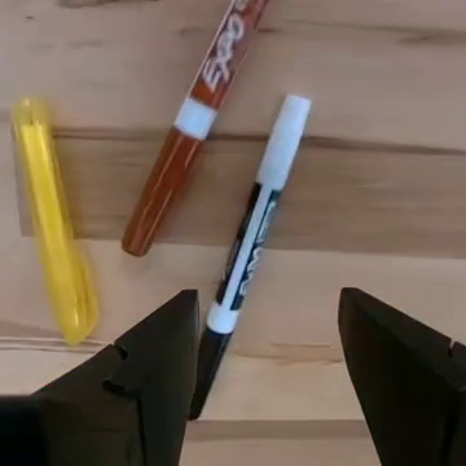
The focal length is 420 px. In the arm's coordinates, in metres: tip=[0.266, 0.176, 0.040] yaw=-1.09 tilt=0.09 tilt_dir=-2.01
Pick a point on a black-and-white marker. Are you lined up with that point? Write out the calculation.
Black-and-white marker: pixel (253, 253)
Spot straight below the gripper: (255, 233)
Gap right in the image ≈ -0.001 m
Gap up in the image ≈ -0.008 m
Image right, in the arm's axes = (cos(yaw), sin(yaw)) = (cos(-1.09), sin(-1.09)) = (0.462, -0.887)
Image up, in the arm's axes = (-sin(yaw), cos(yaw)) = (0.887, 0.462)
Move = gap right * image right + gap up * image up = -0.001 * (0.462, -0.887) + (-0.008) * (0.887, 0.462) = (-0.008, -0.003) m
New position = tip + move = (0.266, 0.176) + (-0.008, -0.003) = (0.258, 0.173) m
Length of the move = sqrt((-0.008)^2 + (-0.003)^2) = 0.009 m
Lined up (within 0.02 m)? 0.009 < 0.02, so yes
